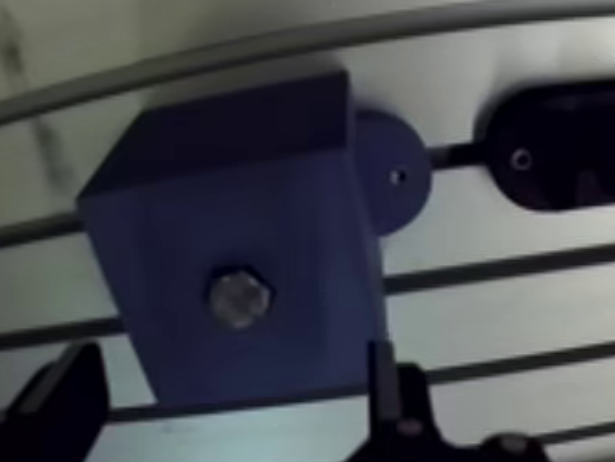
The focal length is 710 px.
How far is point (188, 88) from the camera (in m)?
0.23
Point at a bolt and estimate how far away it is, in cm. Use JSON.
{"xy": [239, 295], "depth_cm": 19.2}
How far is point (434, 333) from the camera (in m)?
0.29
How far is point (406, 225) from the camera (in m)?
0.25
